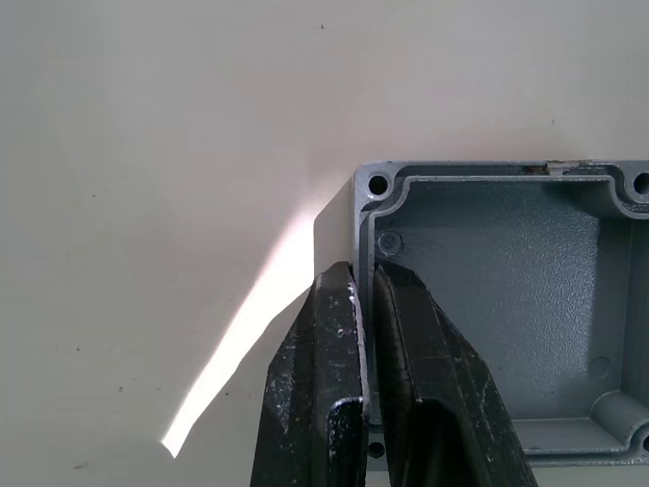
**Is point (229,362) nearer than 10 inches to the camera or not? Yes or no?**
yes

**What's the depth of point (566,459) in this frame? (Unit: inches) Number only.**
3.5

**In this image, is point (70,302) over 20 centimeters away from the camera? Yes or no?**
no

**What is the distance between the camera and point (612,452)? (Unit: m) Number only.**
0.090

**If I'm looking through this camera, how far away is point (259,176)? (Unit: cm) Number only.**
9.9

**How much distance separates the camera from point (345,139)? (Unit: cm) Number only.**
10.1

